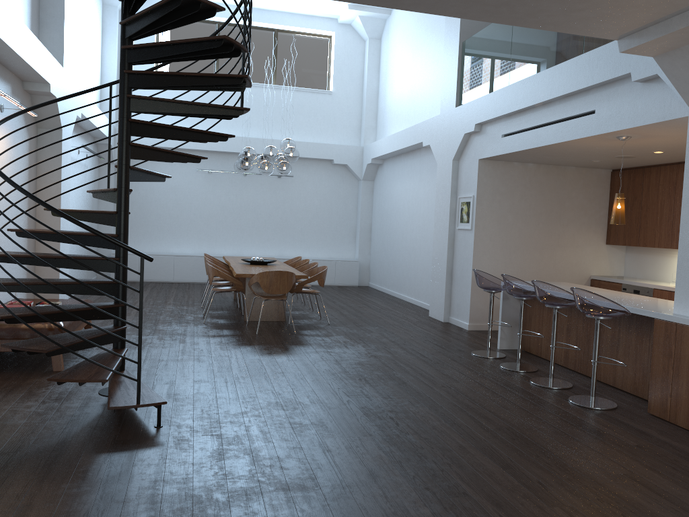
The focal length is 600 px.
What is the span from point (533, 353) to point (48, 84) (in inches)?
263

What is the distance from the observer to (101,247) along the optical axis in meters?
4.86

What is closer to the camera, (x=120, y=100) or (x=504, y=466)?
(x=504, y=466)

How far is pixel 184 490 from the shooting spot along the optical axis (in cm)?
321

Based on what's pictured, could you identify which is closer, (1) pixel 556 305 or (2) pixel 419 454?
(2) pixel 419 454

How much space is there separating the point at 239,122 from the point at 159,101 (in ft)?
30.2

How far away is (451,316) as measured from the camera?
9394mm

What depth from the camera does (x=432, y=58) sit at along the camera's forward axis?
11.0 metres

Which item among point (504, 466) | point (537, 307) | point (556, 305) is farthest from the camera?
point (537, 307)

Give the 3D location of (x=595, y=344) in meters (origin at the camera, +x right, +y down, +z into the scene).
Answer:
(2.19, 0.75, 5.21)

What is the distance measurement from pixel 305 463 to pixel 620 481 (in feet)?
6.22

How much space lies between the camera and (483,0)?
396cm

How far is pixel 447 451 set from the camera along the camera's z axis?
3951 millimetres

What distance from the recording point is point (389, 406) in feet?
16.0

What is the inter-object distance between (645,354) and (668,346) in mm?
654

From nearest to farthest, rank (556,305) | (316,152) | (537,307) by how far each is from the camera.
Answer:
(556,305) → (537,307) → (316,152)

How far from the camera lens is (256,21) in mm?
13773

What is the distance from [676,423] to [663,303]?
1.36 metres

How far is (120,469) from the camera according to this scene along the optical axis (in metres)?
3.43

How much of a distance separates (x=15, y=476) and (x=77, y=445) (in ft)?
1.65

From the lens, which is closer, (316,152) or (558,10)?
(558,10)

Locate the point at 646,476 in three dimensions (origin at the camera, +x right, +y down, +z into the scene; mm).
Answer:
(1860, 1346, 3678)

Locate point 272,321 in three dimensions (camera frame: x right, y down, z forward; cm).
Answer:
(-106, 92, 875)
